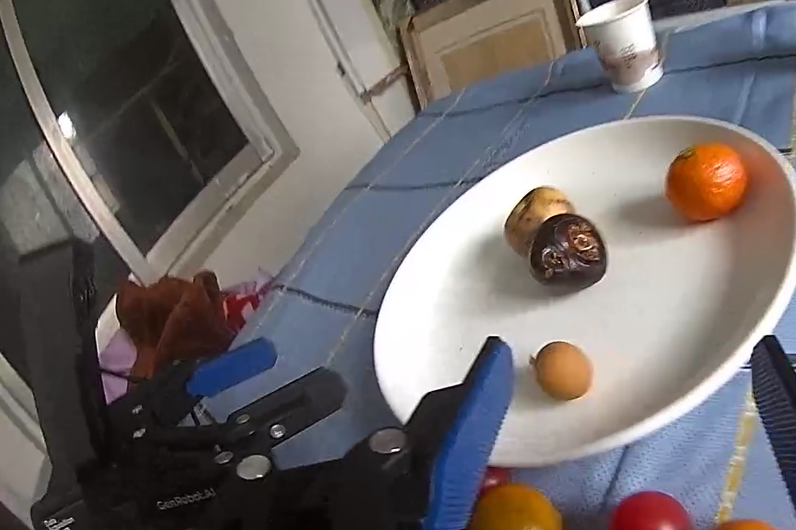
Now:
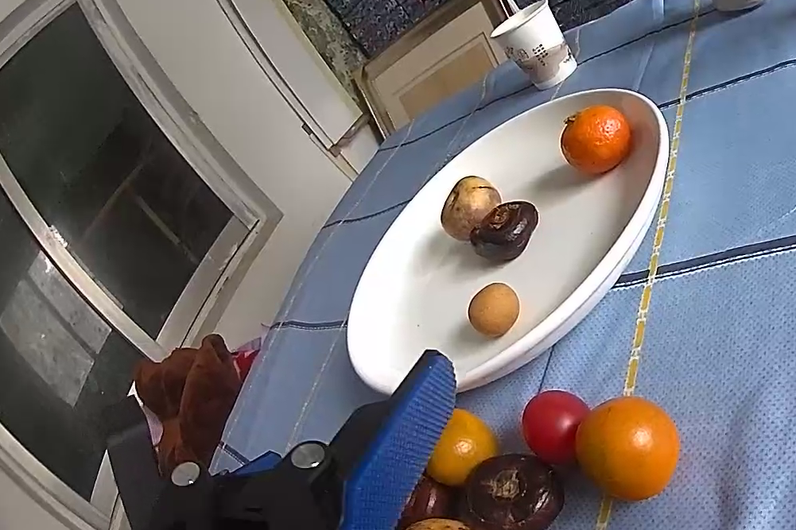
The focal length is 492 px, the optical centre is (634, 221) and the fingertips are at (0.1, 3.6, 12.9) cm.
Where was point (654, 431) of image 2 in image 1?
out of view
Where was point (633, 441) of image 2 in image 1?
out of view
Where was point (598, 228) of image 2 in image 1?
[699, 288]
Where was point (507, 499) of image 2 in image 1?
out of view
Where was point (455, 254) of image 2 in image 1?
[507, 267]
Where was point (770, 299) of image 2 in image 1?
out of view
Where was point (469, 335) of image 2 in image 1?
[530, 387]
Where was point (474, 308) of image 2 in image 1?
[541, 362]
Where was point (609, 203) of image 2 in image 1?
[714, 261]
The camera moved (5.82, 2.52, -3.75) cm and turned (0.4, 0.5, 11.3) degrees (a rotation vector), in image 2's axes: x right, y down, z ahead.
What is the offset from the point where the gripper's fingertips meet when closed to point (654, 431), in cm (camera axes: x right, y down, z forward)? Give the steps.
Match in image 1: out of view, so can't triangulate
Depth ≈ 15.7 cm
Right of the camera ≈ 0.7 cm
Down from the camera ≈ 7.2 cm
Offset = (right, down, depth) − fingertips = (0.7, 7.2, 15.7) − (0.1, 3.6, 12.9) = (0.6, 3.6, 2.8) cm
If I closed now, would that point be between the fingertips? no
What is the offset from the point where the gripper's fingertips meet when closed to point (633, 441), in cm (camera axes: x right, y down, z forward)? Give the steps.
Match in image 1: out of view, so can't triangulate
Depth ≈ 15.3 cm
Right of the camera ≈ -0.1 cm
Down from the camera ≈ 7.4 cm
Offset = (right, down, depth) − fingertips = (-0.1, 7.4, 15.3) − (0.1, 3.6, 12.9) = (-0.2, 3.8, 2.4) cm
If I closed now, would that point be between the fingertips? no
